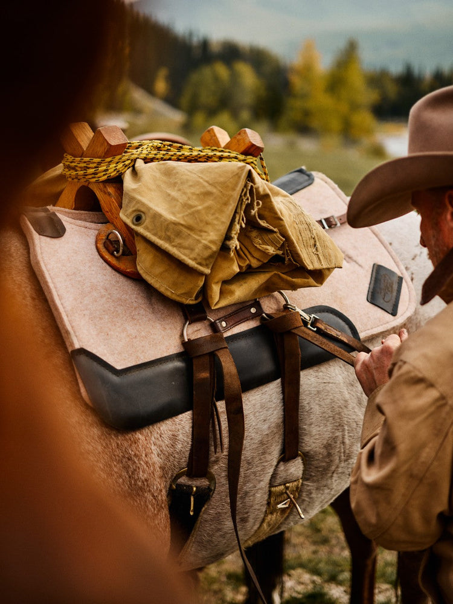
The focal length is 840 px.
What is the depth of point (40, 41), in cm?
83.7
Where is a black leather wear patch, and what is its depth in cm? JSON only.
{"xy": [175, 374], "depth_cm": 158.9}
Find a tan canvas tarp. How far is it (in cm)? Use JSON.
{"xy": [221, 232], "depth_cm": 151.8}
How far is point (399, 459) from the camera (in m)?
1.27
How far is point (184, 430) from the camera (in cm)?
160.1
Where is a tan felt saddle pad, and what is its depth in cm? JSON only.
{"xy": [160, 321], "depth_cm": 161.3}
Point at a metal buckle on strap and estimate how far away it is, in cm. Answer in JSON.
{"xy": [301, 312], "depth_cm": 176.0}
